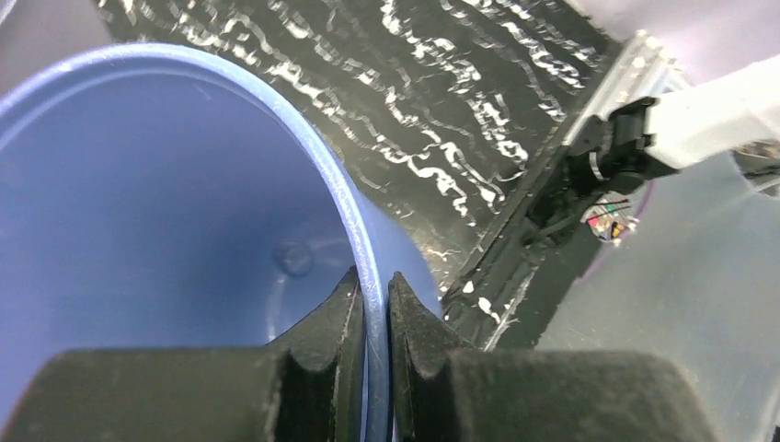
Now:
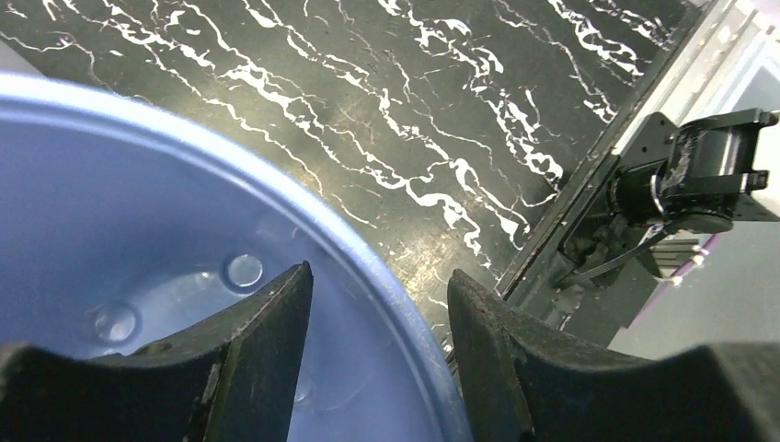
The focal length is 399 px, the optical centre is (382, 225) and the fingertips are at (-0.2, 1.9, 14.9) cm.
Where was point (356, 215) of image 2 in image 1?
[370, 182]
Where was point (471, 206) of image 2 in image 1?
[458, 179]
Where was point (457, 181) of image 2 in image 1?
[447, 159]
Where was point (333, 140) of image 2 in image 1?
[351, 124]
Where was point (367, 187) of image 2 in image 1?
[377, 161]
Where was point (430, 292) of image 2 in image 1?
[429, 244]
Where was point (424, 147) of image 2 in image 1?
[421, 133]
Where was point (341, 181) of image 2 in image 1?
[358, 156]
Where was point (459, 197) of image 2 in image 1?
[449, 171]
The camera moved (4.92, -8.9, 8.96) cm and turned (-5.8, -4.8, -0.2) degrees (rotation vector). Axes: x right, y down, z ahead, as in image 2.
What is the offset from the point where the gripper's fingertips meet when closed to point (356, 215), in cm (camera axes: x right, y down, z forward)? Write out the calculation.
Match in image 1: (370, 182)
Lens distortion: small
Without the rotation = (370, 182) rotated by (5.8, 4.8, 0.2) degrees = (404, 140)
Shift in y = 140 - 215 = -75 px
Pixels from centre = 140 - 225 = -85 px
Depth = (focal length × move down - pixels from centre × move ahead) / shift = (399 × (-8.9) - (-85) × 8.96) / (-75) = (-3551.1 - (-761.6)) / (-75) = -2789.5 / (-75) = 37.2 cm
Right of the camera ≈ -2.5 cm
Down from the camera ≈ -0.8 cm
From the fingertips = (right, down, depth) - fingertips = (-2.5, -0.8, 37.2) - (-0.2, 1.9, 14.9) = (-2.3, -2.7, 22.3) cm
Between the fingers? no
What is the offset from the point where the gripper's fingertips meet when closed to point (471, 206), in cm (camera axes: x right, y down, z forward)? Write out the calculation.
Match in image 1: (458, 179)
Lens distortion: small
Without the rotation = (458, 179) rotated by (5.8, 4.8, 0.2) degrees = (495, 136)
Shift in y = 136 - 206 = -70 px
Pixels from centre = 136 - 225 = -89 px
Depth = (focal length × move down - pixels from centre × move ahead) / shift = (399 × (-8.9) - (-89) × 8.96) / (-70) = (-3551.1 - (-797.44)) / (-70) = -2753.66 / (-70) = 39.3 cm
Right of the camera = (x - centre x) × depth / focal length = (471 - 382) × 39.3 / 399 = 8.8 cm
Down from the camera = (y - centre y) × depth / focal length = (206 - 225) × 39.3 / 399 = -1.9 cm
From the fingertips = (right, down, depth) - fingertips = (8.8, -1.9, 39.3) - (-0.2, 1.9, 14.9) = (9.0, -3.8, 24.4) cm
Between the fingers? no
